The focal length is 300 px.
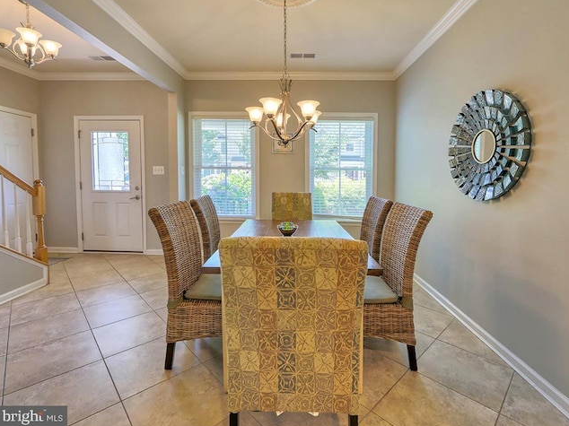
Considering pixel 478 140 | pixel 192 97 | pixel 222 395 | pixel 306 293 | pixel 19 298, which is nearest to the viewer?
pixel 306 293

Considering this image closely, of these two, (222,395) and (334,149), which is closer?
(222,395)

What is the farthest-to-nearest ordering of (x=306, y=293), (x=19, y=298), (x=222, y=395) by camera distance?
(x=19, y=298) → (x=222, y=395) → (x=306, y=293)

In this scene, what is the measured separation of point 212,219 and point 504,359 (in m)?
2.40

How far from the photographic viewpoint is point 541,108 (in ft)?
5.59

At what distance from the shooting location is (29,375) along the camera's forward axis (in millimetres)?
1787

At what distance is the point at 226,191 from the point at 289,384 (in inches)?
136

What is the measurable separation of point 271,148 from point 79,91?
9.42ft

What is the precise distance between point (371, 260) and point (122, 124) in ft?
13.5

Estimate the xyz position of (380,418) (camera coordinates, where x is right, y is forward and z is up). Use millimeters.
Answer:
(477, 1480, -1025)

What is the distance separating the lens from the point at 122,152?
435 cm

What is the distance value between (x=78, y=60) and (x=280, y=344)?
14.4 feet

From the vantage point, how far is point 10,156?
388 centimetres

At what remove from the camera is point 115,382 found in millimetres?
1737

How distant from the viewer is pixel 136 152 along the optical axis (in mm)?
4310

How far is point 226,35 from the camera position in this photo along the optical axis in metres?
3.05

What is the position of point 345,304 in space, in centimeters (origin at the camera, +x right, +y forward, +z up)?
(22, 108, -33)

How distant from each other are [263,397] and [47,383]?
4.64ft

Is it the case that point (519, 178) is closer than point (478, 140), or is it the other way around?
point (519, 178)

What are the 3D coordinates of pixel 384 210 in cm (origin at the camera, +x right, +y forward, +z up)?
(78, 233, 2)

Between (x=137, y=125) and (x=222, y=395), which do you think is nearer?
(x=222, y=395)

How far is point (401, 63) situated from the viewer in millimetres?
3763

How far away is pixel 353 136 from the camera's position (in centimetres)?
427
